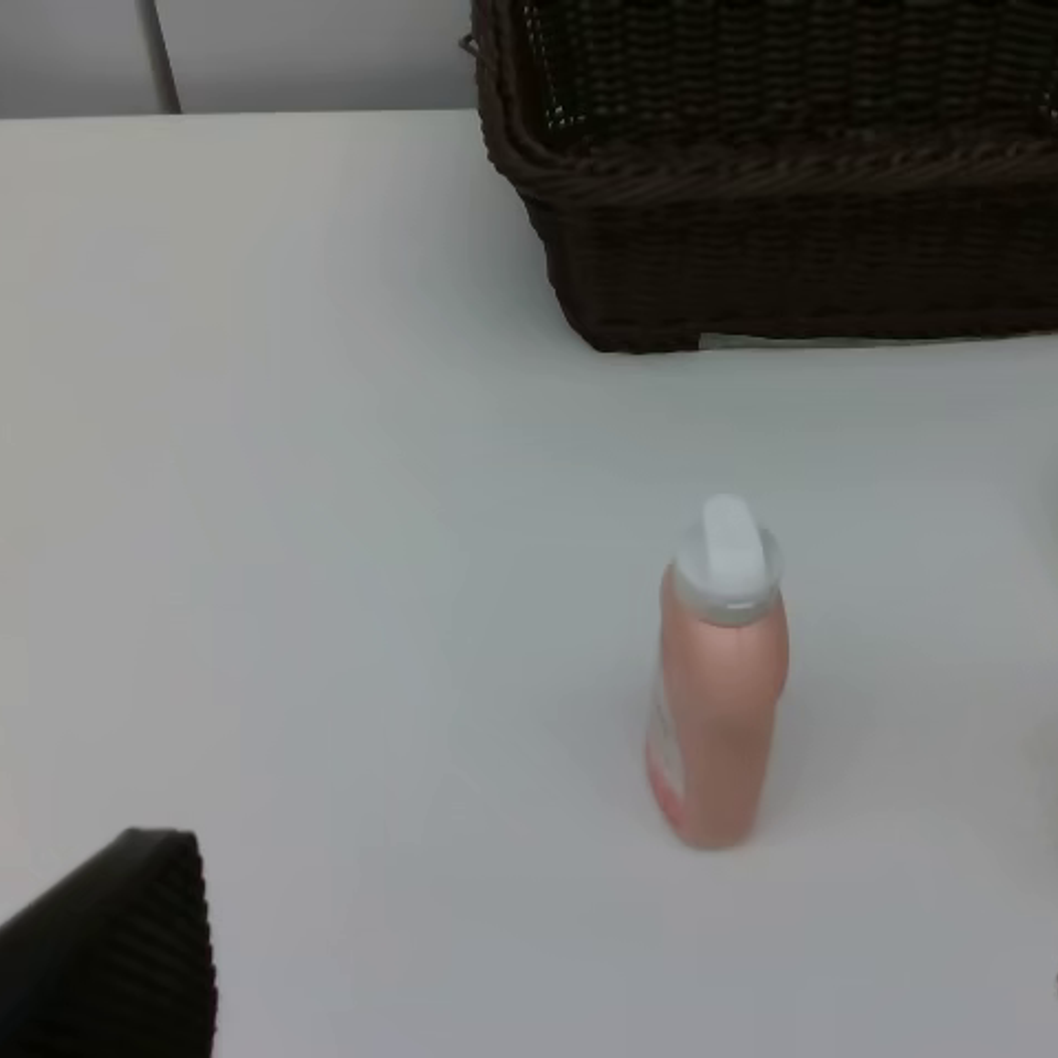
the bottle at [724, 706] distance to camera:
34.5 cm
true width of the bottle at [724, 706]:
3.5 cm
